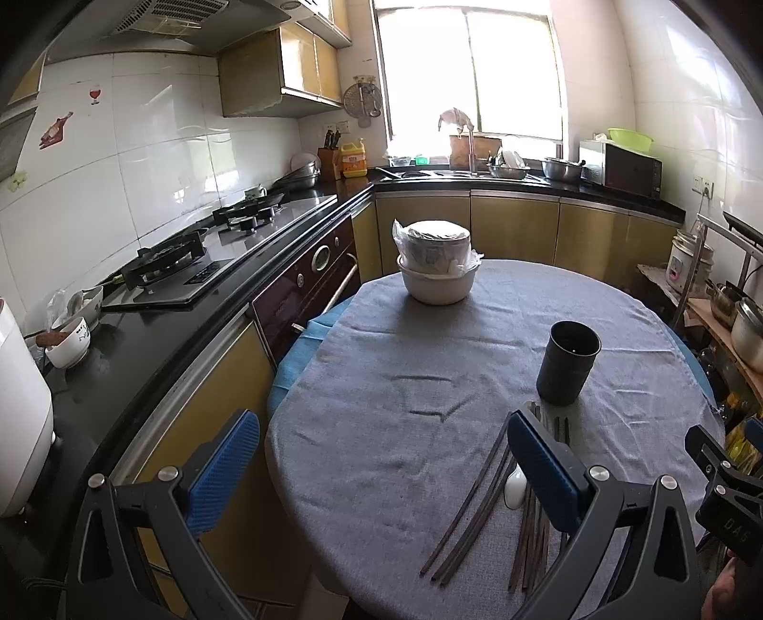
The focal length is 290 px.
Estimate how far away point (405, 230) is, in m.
0.599
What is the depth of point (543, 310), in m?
0.576
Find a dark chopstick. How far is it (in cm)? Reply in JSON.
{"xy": [496, 444], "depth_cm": 34.1}
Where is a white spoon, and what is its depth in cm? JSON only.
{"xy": [515, 487], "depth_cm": 28.4}
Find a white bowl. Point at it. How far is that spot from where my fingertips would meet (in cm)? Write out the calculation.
Where the fingertips would meet: at (380, 404), depth ~ 13.1 cm
White bowl: at (433, 289), depth ~ 59.3 cm
Ahead = object depth - fingertip depth = 59.3 - 13.1 = 46.2 cm
Right of the fingertips ~ 10.7 cm
Down from the fingertips ~ -11.3 cm
Distance = sqrt(ahead**2 + right**2 + down**2) = sqrt(46.2**2 + 10.7**2 + (-11.3)**2) = 48.8 cm
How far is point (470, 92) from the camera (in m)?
1.301
